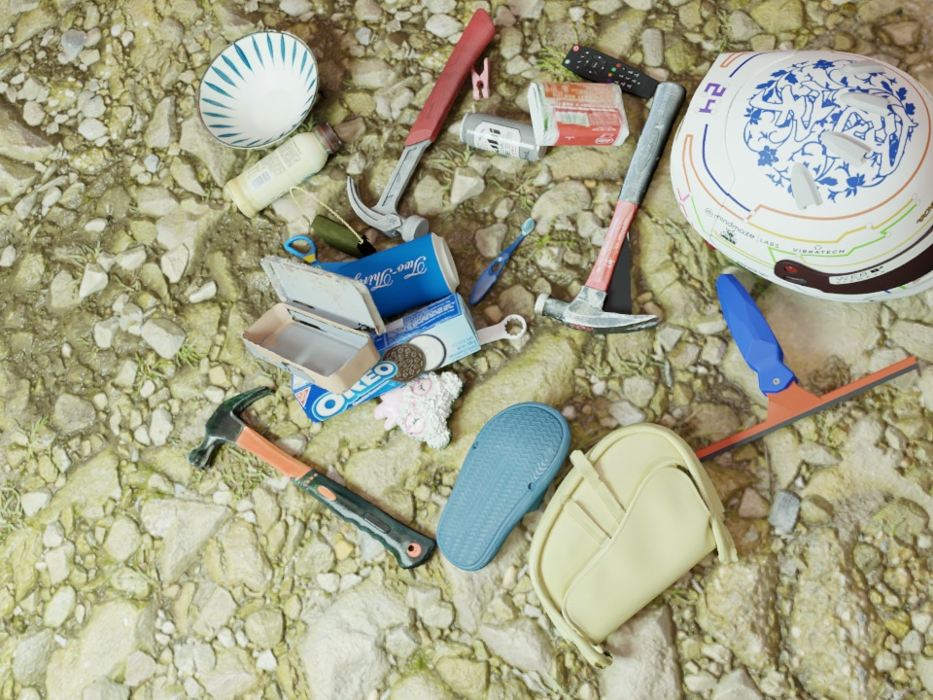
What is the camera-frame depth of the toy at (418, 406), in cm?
106.6
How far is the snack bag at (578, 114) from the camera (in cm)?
108.6
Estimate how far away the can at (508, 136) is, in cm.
112.4
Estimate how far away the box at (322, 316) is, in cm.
105.3
